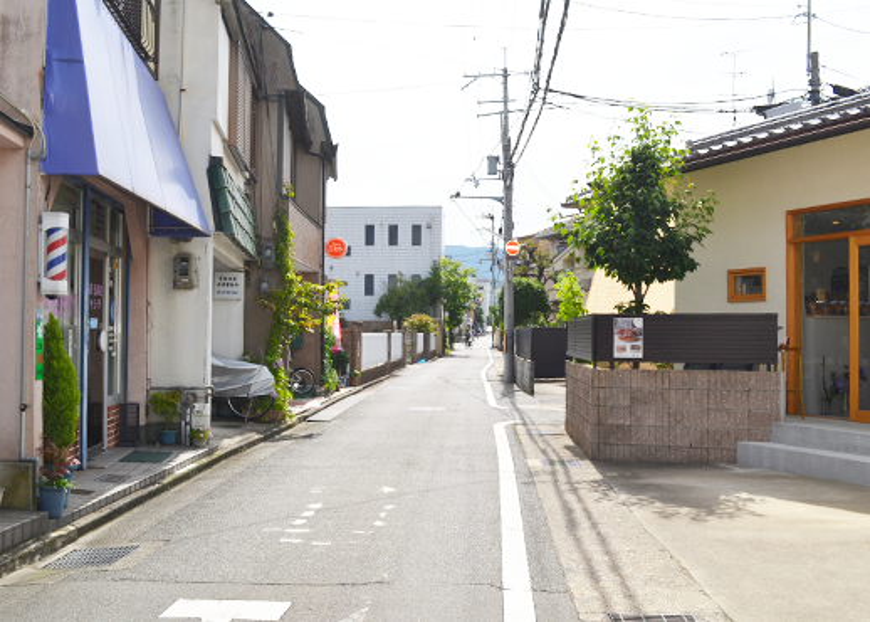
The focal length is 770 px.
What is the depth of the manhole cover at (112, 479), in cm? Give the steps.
Edge pixels: (99, 477), (125, 480)
Real span ≈ 30.0 cm
Span in pixels = sqrt((125 - 99)^2 + (480 - 477)^2) = 26 px
Depth = focal length * real span / span in pixels = 770 * 30.0 / 26 = 888.5 cm
